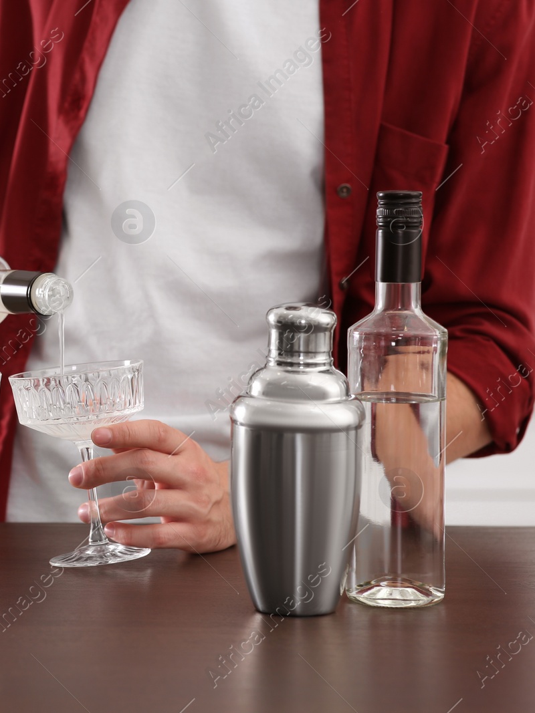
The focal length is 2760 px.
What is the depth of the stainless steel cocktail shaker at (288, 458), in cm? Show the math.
Endpoints: (296, 304), (296, 615)
Actual size ≈ 18.9 cm
Apparent size = 615 - 304 = 311 px
Distance = focal length · actual size / apparent size = 2760 · 18.9 / 311 = 167.7 cm
